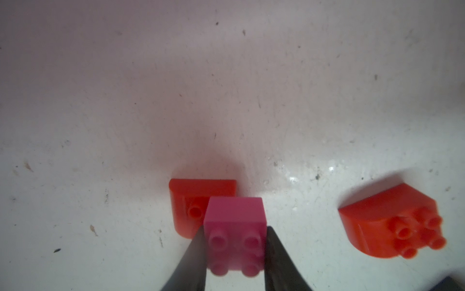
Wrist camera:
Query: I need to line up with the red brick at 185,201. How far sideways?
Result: left by 30 millimetres
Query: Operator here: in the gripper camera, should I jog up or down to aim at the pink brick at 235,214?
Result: up
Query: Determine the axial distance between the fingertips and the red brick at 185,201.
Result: ~15 millimetres
